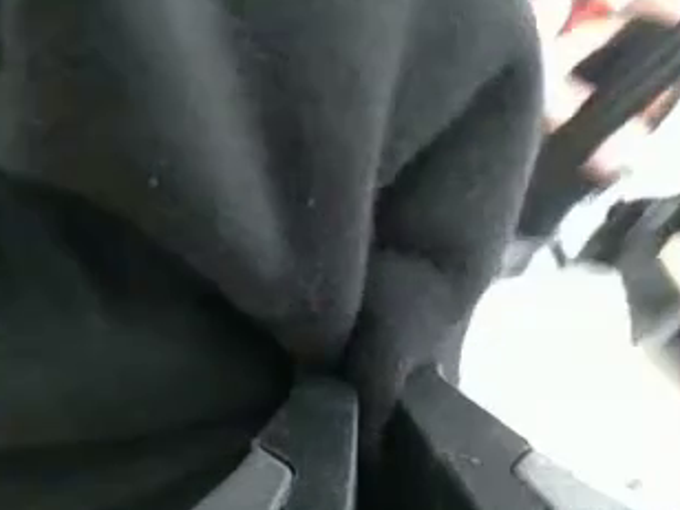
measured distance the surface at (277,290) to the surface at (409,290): 2.0 cm.
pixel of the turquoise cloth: Not in the image.
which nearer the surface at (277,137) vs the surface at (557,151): The surface at (277,137).
